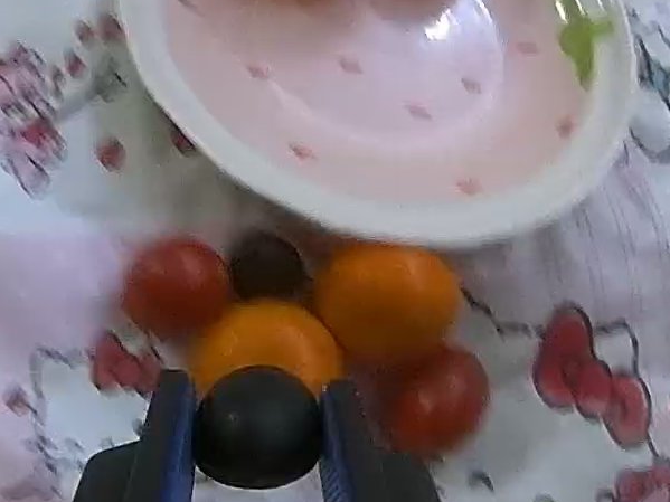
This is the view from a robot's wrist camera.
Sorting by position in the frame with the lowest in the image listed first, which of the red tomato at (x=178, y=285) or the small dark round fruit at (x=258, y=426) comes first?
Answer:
The small dark round fruit.
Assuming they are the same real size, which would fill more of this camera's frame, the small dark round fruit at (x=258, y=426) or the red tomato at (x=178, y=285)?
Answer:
The small dark round fruit.
